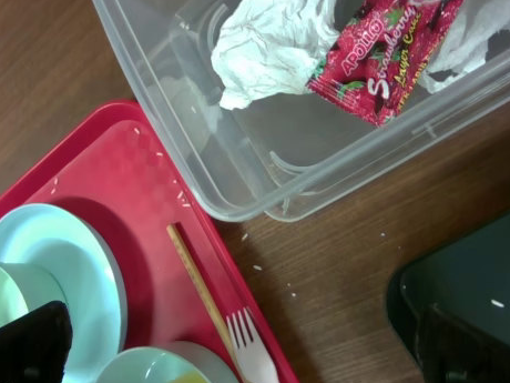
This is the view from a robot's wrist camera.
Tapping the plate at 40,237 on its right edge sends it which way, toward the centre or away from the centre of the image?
Away from the centre.

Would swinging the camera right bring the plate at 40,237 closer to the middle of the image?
No.

